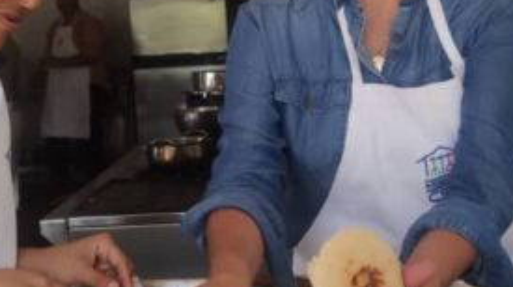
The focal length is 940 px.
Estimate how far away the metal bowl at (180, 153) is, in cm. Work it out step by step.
Edges: (146, 154), (214, 147)
Real span: about 24.4 cm
Apparent span = sqrt((214 - 146)^2 + (154 - 147)^2) = 68 px
Depth = focal length * real span / apparent span = 940 * 24.4 / 68 = 337.3 cm
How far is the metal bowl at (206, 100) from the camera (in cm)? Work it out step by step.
Edges: (183, 98), (224, 99)
Real span: about 18.1 cm
Apparent span = sqrt((224 - 183)^2 + (99 - 98)^2) = 41 px
Depth = focal length * real span / apparent span = 940 * 18.1 / 41 = 415.0 cm
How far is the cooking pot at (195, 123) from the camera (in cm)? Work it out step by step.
Edges: (175, 121), (219, 121)
Real span: about 17.6 cm
Apparent span = 219 - 175 = 44 px
Depth = focal length * real span / apparent span = 940 * 17.6 / 44 = 376.0 cm
